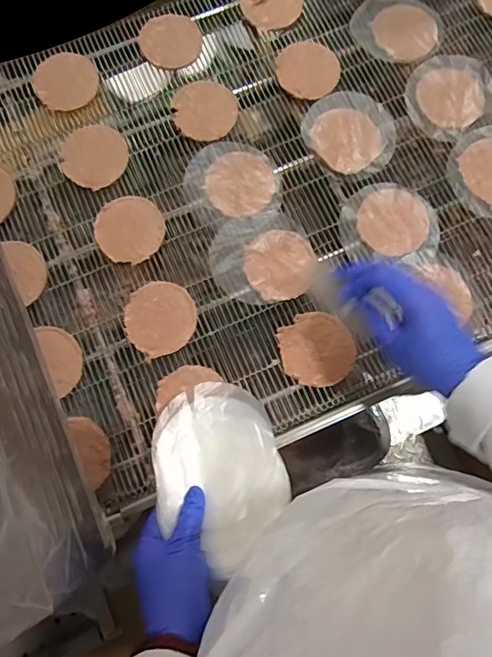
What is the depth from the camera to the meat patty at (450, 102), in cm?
61.8
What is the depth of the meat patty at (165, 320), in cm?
56.3
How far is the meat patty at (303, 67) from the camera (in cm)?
63.4
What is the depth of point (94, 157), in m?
0.605
